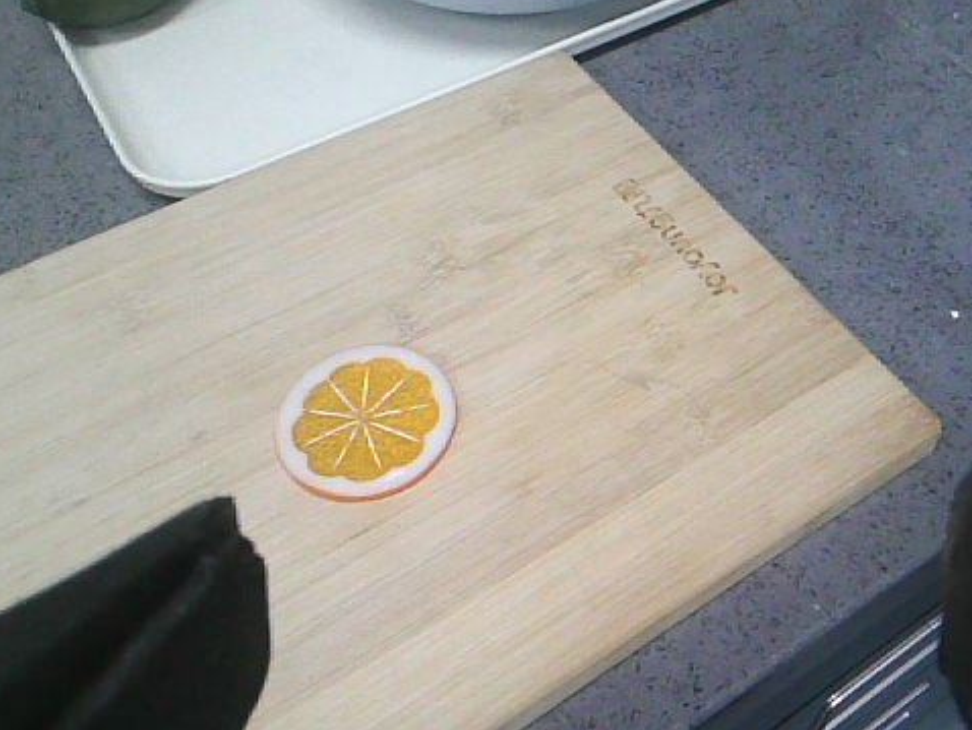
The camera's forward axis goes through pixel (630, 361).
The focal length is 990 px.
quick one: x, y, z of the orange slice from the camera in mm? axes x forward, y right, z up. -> 325, -85, -18
